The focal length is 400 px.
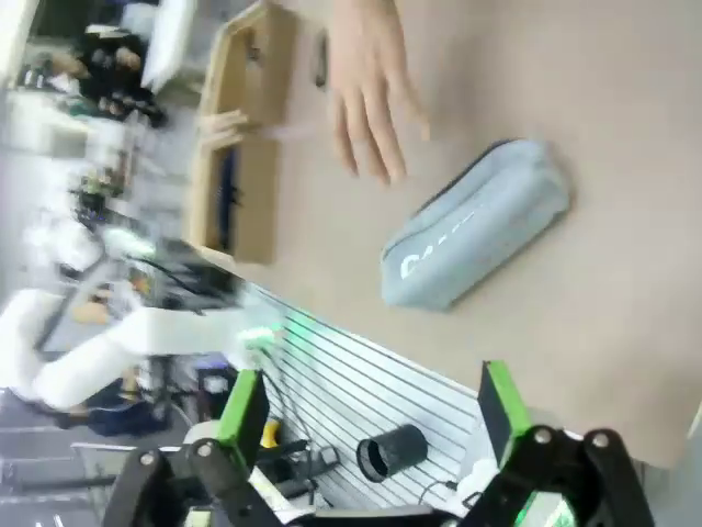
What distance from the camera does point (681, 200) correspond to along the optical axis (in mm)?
251

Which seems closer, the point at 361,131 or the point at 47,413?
the point at 361,131

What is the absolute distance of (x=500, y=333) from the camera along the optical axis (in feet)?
1.301

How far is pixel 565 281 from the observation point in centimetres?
34.2

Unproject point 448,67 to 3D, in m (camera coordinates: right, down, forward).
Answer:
(0.120, -0.252, 0.436)

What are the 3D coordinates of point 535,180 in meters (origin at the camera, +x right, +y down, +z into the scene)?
(0.150, -0.074, 0.293)

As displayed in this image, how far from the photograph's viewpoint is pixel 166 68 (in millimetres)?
1608

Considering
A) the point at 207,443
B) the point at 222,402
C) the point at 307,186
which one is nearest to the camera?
the point at 207,443

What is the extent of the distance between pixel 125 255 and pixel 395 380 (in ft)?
6.944

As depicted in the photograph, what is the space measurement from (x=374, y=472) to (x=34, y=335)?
82.9cm

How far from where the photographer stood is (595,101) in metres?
0.306

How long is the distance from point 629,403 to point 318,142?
580 mm

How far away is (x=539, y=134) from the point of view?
356 millimetres

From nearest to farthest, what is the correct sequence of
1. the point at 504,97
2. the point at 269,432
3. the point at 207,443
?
the point at 207,443 < the point at 504,97 < the point at 269,432

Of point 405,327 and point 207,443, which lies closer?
point 207,443

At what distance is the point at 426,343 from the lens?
47.4 cm

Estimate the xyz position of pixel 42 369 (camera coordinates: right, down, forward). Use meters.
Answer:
(-0.708, 0.225, 0.689)

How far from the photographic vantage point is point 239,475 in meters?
0.097

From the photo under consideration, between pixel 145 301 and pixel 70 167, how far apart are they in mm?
4086

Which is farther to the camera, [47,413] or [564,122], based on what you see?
[47,413]

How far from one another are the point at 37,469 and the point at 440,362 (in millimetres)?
3993

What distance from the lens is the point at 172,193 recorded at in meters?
3.543
